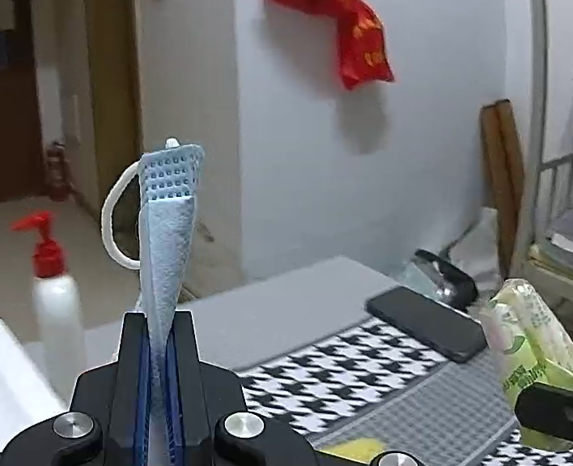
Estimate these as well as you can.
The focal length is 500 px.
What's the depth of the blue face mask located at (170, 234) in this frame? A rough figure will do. Roughly 11 centimetres.
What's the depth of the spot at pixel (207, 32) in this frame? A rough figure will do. Roughly 150 centimetres.
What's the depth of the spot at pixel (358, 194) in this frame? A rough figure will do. Roughly 184 centimetres.
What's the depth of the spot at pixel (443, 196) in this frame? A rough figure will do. Roughly 218 centimetres.
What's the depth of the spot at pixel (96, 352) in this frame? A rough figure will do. Roughly 52 centimetres.
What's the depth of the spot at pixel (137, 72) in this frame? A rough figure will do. Roughly 206 centimetres.
